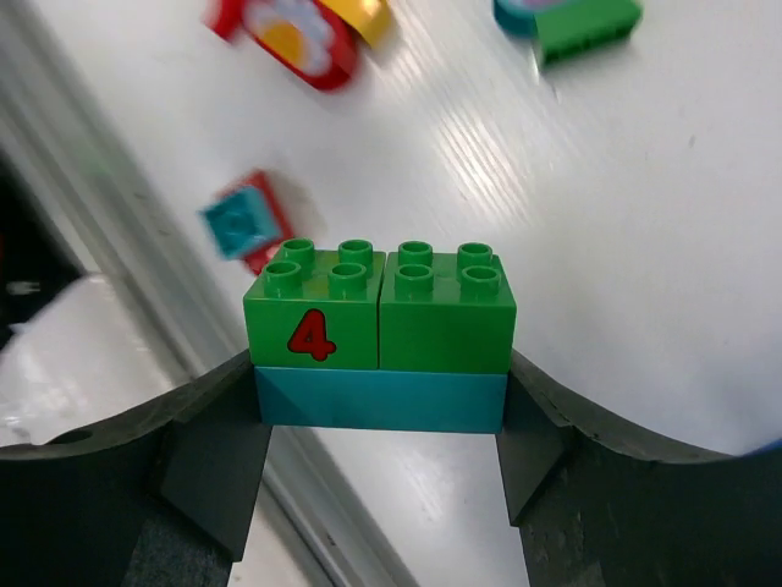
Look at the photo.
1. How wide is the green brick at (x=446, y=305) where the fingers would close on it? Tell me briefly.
I'd say 1.2 inches.
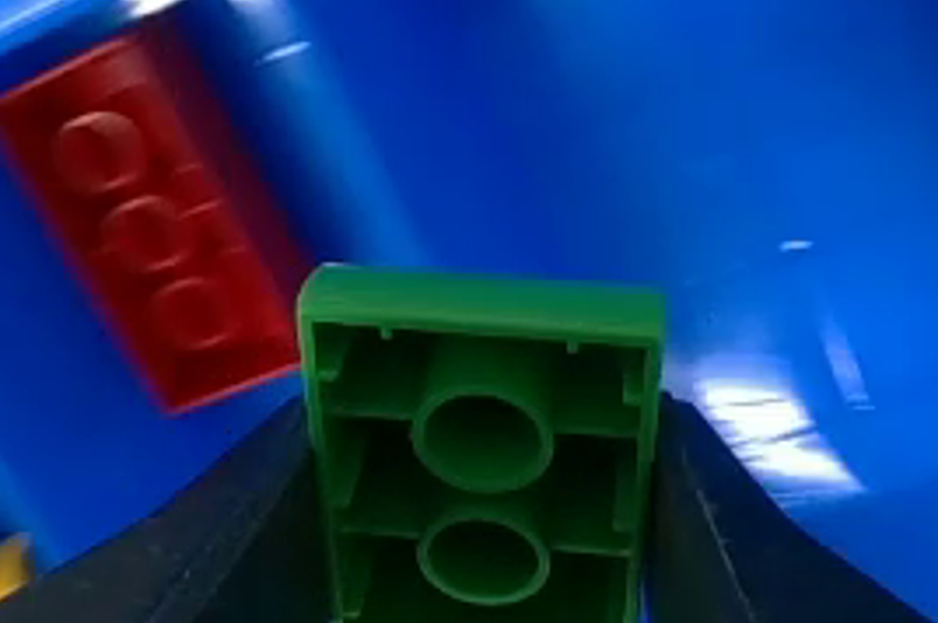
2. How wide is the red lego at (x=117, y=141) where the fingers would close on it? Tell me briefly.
I'd say 1.4 inches.
